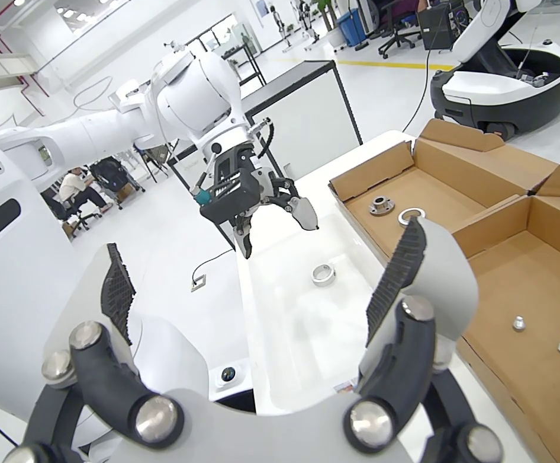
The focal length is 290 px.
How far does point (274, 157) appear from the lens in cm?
115.9

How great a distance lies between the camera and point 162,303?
2.25m

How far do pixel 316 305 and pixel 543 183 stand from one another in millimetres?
406

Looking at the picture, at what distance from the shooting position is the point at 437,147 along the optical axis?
0.62m

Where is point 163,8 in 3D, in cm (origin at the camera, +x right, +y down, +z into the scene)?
(-233.2, -438.5, 529.8)

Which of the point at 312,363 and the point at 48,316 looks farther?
the point at 312,363

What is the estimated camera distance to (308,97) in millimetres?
1064

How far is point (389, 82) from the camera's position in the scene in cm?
318.7

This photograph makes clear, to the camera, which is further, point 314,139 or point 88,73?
point 88,73

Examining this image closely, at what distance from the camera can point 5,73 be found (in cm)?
508.8

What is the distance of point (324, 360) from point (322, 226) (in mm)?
333

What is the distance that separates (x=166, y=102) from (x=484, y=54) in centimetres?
202.5

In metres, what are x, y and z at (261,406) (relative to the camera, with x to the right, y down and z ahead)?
(-0.026, 0.220, 0.353)

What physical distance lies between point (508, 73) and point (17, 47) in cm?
813.9

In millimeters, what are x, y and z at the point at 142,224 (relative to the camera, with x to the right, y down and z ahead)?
(-1981, -80, 3941)

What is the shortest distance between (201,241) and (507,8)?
8.633 feet

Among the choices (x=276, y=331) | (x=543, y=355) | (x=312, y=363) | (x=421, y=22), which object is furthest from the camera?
(x=421, y=22)

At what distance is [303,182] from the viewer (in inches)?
35.53

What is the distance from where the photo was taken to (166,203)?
164.05 inches

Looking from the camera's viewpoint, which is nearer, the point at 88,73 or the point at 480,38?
the point at 480,38

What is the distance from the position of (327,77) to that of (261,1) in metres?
5.89

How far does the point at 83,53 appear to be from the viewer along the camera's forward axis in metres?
5.39

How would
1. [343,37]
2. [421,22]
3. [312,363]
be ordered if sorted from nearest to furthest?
[312,363] → [421,22] → [343,37]
